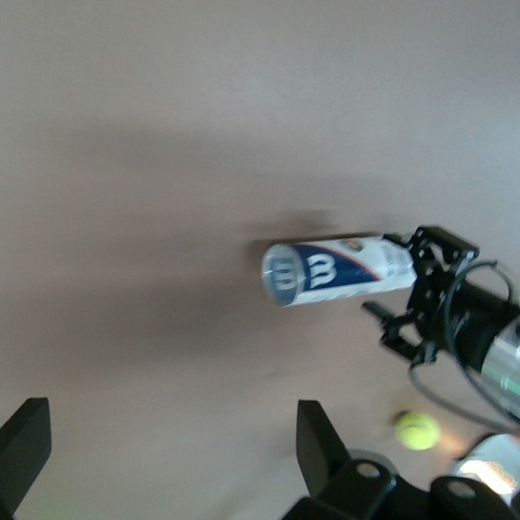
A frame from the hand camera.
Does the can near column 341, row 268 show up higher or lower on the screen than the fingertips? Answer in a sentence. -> In the photo, the can near column 341, row 268 appears higher than the fingertips.
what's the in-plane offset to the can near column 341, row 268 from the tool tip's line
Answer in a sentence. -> The in-plane displacement between the gripper axis and the can near column 341, row 268 amounts to 16.7 centimeters to the right and 3.2 centimeters up.
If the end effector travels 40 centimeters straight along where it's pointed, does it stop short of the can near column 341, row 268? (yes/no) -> no
